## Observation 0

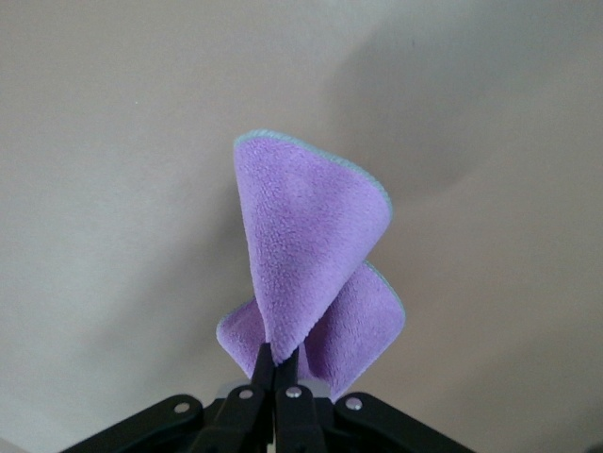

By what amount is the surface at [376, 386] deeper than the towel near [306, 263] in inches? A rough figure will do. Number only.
13

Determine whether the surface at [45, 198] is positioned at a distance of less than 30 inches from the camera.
Yep.

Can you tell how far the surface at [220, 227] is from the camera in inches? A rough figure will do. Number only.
16

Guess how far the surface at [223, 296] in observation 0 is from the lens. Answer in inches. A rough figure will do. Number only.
17

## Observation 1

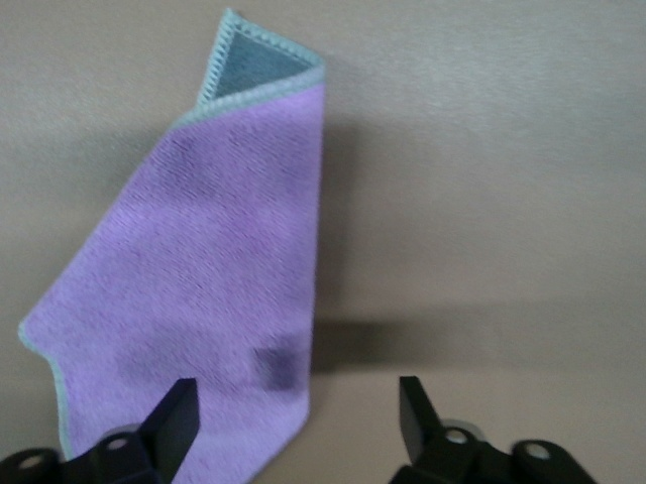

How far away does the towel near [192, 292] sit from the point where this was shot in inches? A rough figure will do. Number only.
7

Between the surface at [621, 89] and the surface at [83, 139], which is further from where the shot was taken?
surface at [83, 139]

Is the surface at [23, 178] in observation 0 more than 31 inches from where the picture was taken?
Nope.

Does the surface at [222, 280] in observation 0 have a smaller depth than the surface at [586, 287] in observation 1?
Nope.

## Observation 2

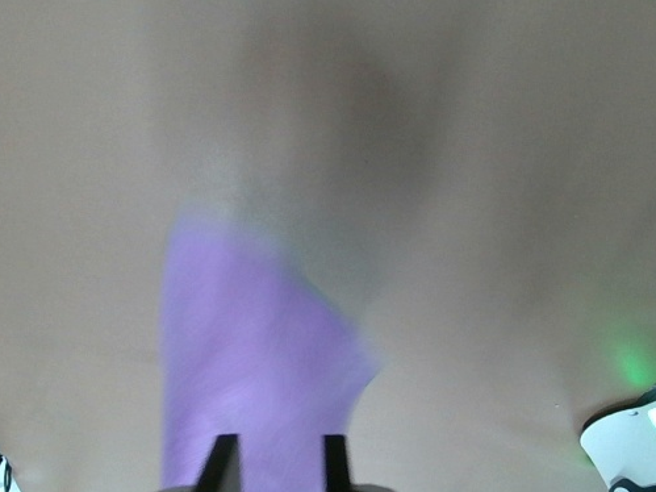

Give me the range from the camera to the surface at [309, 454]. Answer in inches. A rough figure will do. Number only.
11

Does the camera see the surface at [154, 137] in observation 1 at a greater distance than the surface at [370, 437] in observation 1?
Nope.

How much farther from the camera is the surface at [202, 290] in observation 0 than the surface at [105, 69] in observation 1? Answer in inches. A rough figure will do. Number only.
11

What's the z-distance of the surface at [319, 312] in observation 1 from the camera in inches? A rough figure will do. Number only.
7

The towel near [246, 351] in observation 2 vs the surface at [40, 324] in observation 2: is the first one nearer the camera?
Yep.

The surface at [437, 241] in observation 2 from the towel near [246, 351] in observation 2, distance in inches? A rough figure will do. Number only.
8

